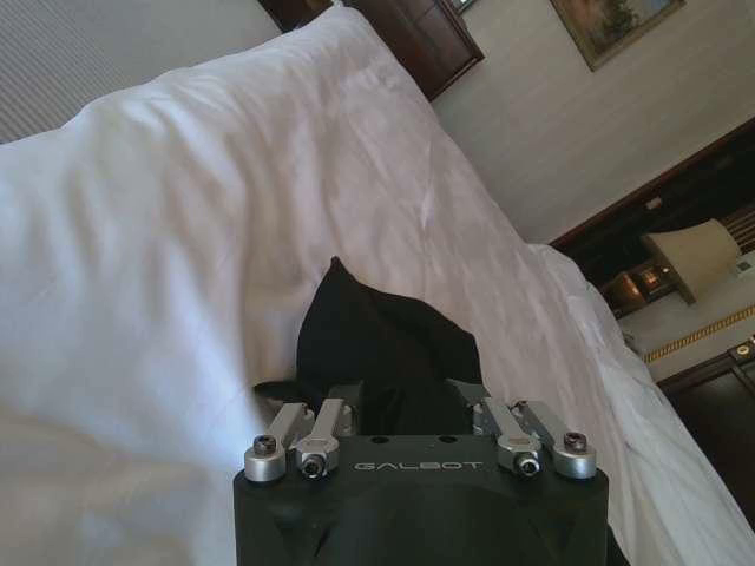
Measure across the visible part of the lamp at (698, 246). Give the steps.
Real size ≈ 32.3 cm
Edge pixels: (670, 268), (724, 228)
Size in pixels = √((724 − 670)² + (268 − 228)²) = 67 px
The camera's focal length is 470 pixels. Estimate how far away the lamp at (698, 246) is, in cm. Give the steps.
Distance = focal length × real size / size in pixels = 470 × 32.3 / 67 = 226.6 cm
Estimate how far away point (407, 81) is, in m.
1.27
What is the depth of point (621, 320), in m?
2.70
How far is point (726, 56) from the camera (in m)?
2.97
